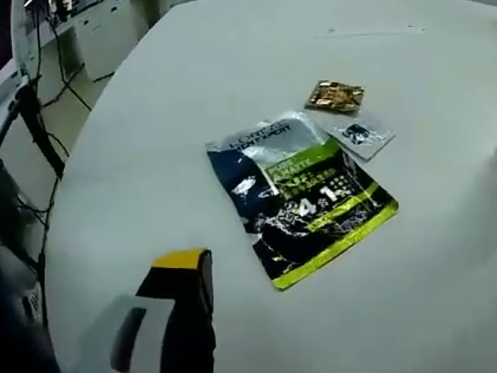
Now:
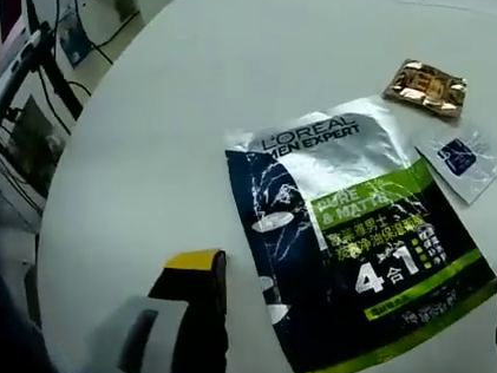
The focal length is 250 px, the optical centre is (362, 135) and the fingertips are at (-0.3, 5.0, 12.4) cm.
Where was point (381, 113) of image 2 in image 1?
[304, 117]
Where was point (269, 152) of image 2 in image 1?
[235, 148]
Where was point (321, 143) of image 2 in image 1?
[267, 138]
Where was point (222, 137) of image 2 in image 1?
[201, 146]
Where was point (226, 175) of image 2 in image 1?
[209, 166]
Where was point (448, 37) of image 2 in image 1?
[352, 59]
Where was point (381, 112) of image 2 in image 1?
[304, 116]
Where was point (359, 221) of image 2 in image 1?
[295, 176]
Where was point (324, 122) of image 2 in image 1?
[267, 127]
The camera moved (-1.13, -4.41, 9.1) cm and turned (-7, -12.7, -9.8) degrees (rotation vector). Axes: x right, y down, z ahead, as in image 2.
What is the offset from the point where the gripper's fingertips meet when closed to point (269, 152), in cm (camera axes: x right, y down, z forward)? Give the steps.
Same point in image 1: (235, 148)
Lens distortion: significant, but it mostly cancels in the depth
With the camera's turn undone = (235, 148) rotated by (7, 12.7, 9.8) degrees = (300, 102)
Shift in y = 102 - 152 = -50 px
Pixels from centre = 102 - 135 = -33 px
Depth = (focal length × move down - pixels from centre × move ahead) / shift = (250 × (-4.41) - (-33) × 9.1) / (-50) = (-1102.5 - (-300.3)) / (-50) = -802.2 / (-50) = 16.0 cm
Right of the camera ≈ -6.3 cm
Down from the camera ≈ 1.2 cm
From the fingertips = (right, down, depth) - fingertips = (-6.3, 1.2, 16.0) - (-0.3, 5.0, 12.4) = (-6.0, -3.8, 3.6) cm
Would the fingertips close on that exact spot? no
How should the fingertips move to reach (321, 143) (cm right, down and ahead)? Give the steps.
Same point in image 1: (267, 138)
Lens distortion: small
With the camera's turn undone = (267, 138) rotated by (7, 12.7, 9.8) degrees = (329, 97)
Shift in y = 97 - 143 = -46 px
Pixels from centre = 97 - 135 = -38 px
Depth = (focal length × move down - pixels from centre × move ahead) / shift = (250 × (-4.41) - (-38) × 9.1) / (-46) = (-1102.5 - (-345.8)) / (-46) = -756.7 / (-46) = 16.4 cm
Right of the camera = (x - centre x) × depth / focal length = (321 - 362) × 16.4 / 250 = -2.7 cm
Down from the camera = (y - centre y) × depth / focal length = (143 - 135) × 16.4 / 250 = 0.5 cm
From the fingertips = (right, down, depth) - fingertips = (-2.7, 0.5, 16.4) - (-0.3, 5.0, 12.4) = (-2.4, -4.5, 4.0) cm
Would the fingertips close on that exact spot? no
